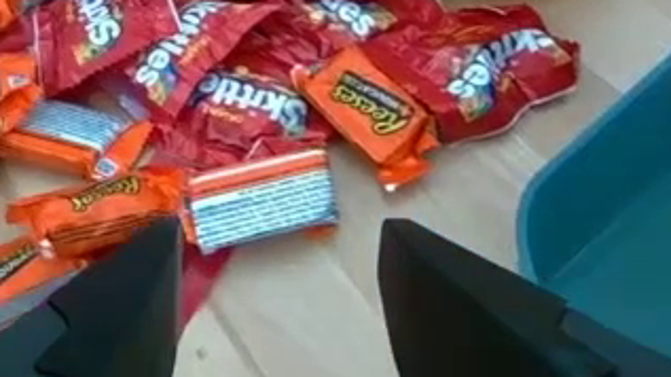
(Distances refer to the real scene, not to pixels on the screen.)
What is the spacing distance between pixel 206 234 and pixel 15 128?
0.330 ft

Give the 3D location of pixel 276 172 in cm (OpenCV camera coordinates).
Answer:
(-2.4, -0.6, 26.7)

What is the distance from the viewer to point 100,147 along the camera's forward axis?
0.920 ft

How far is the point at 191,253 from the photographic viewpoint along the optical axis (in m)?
0.268

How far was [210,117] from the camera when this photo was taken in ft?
0.938

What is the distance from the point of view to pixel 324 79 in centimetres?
28.8

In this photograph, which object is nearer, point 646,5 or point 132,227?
point 132,227

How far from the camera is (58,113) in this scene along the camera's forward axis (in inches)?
11.35

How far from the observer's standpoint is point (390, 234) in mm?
106

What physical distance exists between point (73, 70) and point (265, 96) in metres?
0.089

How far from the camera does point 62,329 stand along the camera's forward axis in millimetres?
65

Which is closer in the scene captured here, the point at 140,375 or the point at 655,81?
the point at 140,375

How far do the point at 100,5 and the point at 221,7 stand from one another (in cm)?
6.0

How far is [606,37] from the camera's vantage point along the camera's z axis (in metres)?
0.323

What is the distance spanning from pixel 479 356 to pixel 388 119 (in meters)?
0.207

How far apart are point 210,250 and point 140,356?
19.1 centimetres

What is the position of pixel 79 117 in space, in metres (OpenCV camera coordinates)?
(-0.114, -0.031, 0.290)

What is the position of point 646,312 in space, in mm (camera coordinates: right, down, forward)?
(105, 42, 263)

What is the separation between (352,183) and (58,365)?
23.3 centimetres

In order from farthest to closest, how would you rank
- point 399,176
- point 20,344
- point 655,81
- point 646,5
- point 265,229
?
1. point 646,5
2. point 399,176
3. point 265,229
4. point 655,81
5. point 20,344

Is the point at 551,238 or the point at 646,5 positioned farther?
the point at 646,5

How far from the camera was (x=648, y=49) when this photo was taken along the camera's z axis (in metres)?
0.319

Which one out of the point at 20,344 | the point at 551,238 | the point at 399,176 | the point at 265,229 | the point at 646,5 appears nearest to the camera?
the point at 20,344
